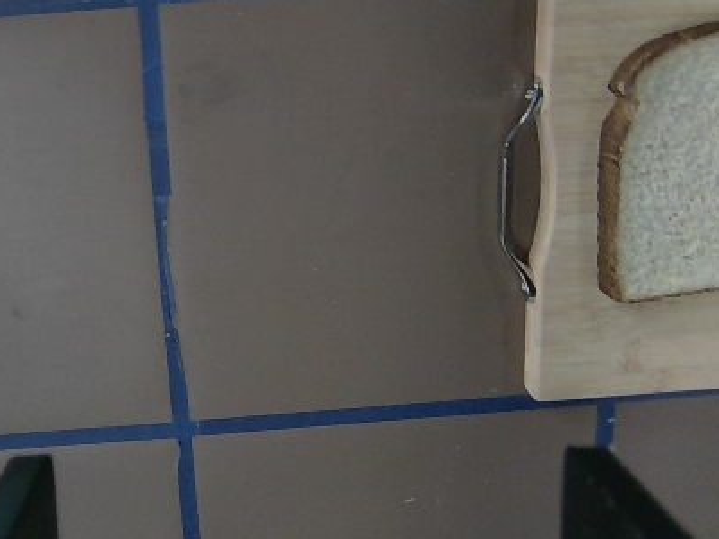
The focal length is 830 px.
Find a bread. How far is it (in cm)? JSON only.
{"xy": [707, 133], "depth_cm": 39.3}
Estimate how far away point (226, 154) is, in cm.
41.9
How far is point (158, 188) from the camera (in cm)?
42.4
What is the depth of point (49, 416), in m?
0.461
